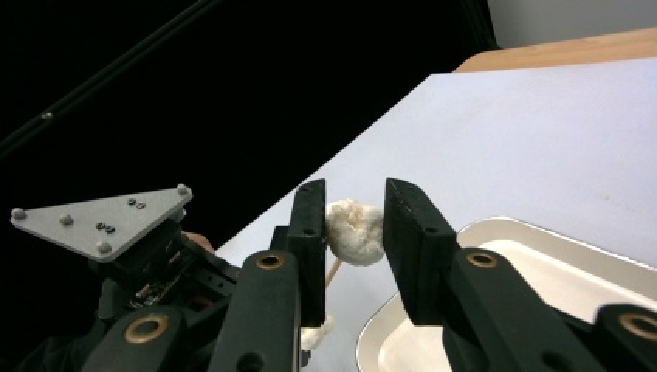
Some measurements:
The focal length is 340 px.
Looking through the camera, the spot at pixel 270,298 is about 6 centimetres away.
The camera is separated from the spot at pixel 45,219 by 18 centimetres.
The camera sees the spot at pixel 380,236 at a depth of 10 centimetres.
The nearer to the camera, of the spot at pixel 512,155 and the spot at pixel 27,127, is the spot at pixel 512,155.
The camera is separated from the spot at pixel 389,137 by 50 centimetres.
The distance separating the spot at pixel 380,236 and the spot at pixel 186,19 is roughly 110 centimetres.
The depth at the spot at pixel 186,19 is 98 centimetres.
The spot at pixel 512,155 and the spot at pixel 389,137 are 20 centimetres apart.
